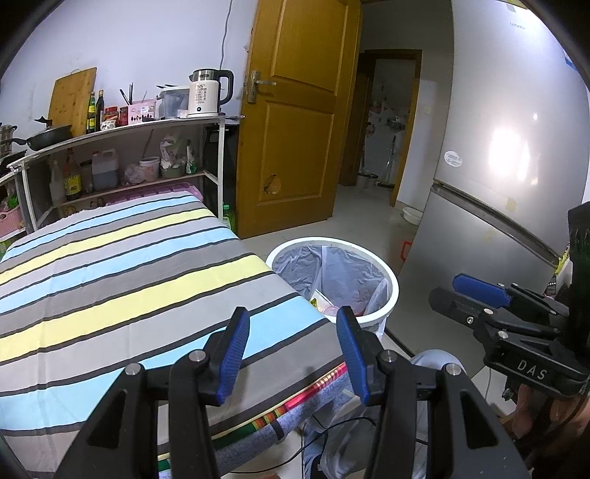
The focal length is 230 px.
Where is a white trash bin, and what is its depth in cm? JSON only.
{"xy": [345, 272], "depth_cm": 49.7}
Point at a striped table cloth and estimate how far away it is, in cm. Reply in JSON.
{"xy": [107, 288], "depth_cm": 22.3}
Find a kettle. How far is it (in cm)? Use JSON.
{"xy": [205, 102], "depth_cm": 76.1}
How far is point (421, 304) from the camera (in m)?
0.69
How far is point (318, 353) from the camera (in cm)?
20.2
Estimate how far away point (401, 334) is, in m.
0.78
